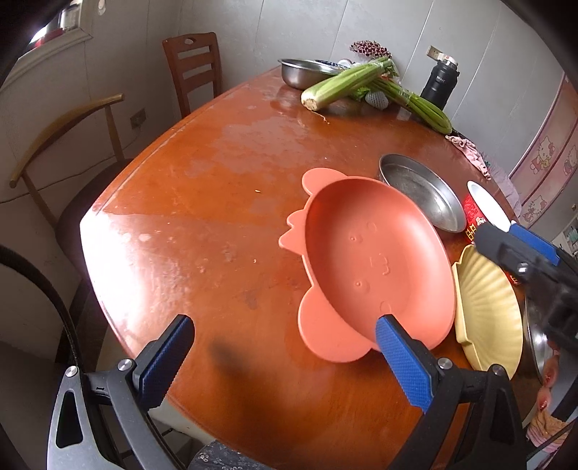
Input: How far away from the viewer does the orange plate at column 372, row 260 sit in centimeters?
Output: 17.1
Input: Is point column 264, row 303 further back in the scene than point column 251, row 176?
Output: Nope
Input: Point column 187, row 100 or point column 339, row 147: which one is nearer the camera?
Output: point column 339, row 147
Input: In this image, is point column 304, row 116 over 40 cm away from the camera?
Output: Nope
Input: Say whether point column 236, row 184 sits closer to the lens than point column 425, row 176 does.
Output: Yep
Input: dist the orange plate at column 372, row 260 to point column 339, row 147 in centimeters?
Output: 18.5
